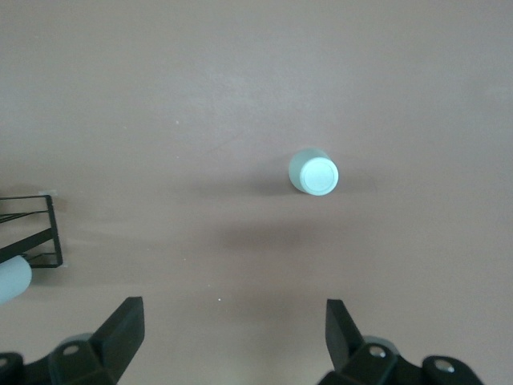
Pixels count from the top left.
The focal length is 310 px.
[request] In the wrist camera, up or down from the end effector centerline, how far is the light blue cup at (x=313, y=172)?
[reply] 2.3 in up.
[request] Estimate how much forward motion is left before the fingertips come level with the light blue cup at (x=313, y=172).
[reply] 11.3 in.
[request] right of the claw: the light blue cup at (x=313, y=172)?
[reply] Yes.
